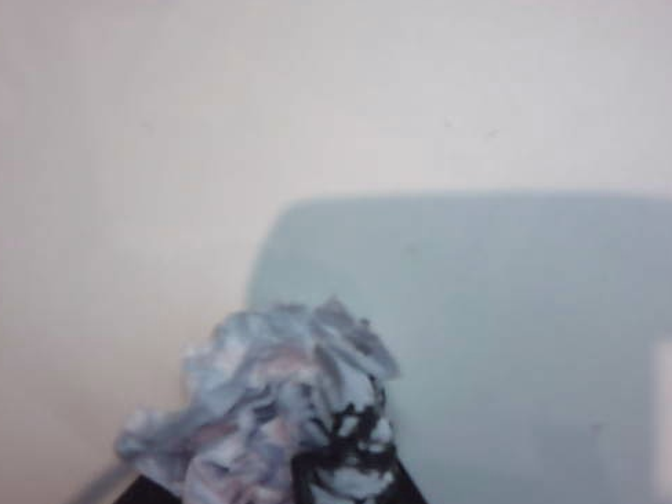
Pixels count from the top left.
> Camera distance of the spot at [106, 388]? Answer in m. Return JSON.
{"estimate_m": 0.122}
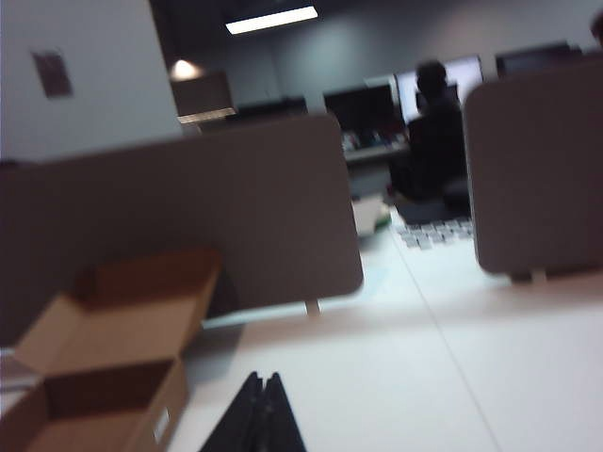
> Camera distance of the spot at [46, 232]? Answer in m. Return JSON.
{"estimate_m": 0.771}
